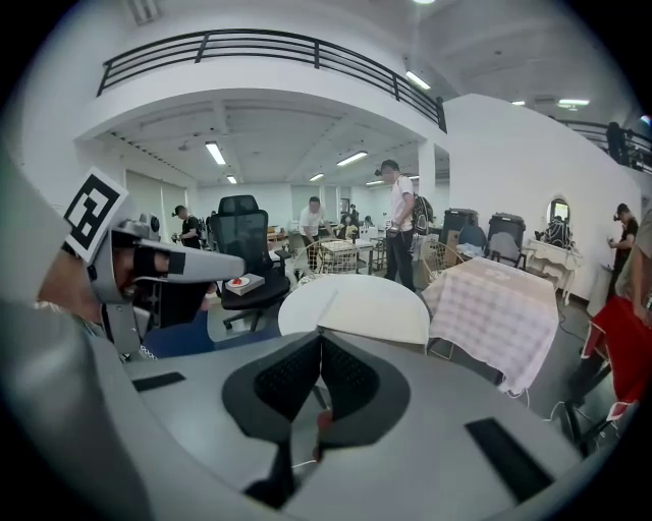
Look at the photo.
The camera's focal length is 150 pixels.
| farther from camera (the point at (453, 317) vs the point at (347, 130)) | The point at (347, 130) |
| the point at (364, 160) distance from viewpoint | 4.25 m |
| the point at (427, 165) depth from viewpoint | 2.31 m |
